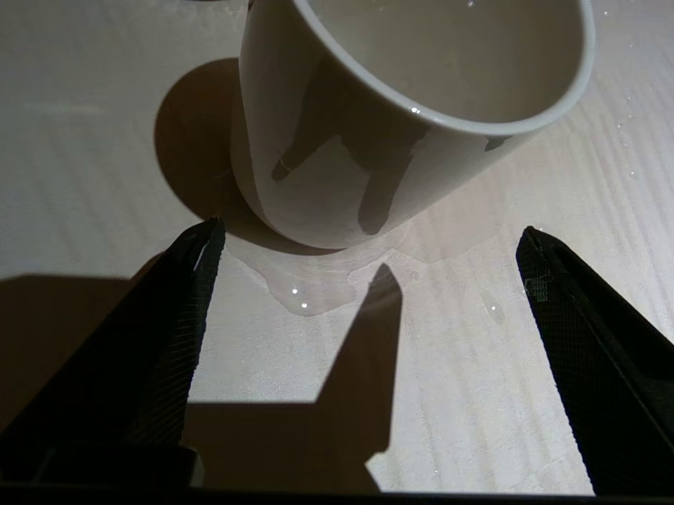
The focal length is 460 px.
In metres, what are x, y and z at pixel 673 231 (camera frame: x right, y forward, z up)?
(0.191, 0.259, 0.012)

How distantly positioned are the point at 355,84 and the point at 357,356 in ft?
0.40

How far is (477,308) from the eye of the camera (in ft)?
0.67

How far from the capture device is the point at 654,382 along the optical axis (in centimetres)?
7.9

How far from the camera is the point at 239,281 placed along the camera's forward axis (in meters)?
0.17

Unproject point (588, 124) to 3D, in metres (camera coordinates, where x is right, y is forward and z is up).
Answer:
(0.144, 0.262, 0.073)

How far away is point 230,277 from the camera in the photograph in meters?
0.17

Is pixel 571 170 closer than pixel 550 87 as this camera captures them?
No

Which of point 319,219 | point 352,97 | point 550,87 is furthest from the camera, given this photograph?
point 319,219

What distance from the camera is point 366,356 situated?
0.18 m

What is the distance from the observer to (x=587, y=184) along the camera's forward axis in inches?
9.77

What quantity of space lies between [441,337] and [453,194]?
69 mm

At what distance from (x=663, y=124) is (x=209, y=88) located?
27.2 centimetres

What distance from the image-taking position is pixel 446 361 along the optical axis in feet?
0.63

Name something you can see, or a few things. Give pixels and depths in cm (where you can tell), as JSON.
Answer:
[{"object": "small clear puddle", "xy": [303, 294]}, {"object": "cup", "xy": [401, 120], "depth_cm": 8.6}]

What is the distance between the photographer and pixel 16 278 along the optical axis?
0.492 ft

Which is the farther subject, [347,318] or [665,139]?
[665,139]

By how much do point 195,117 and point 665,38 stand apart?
319 mm
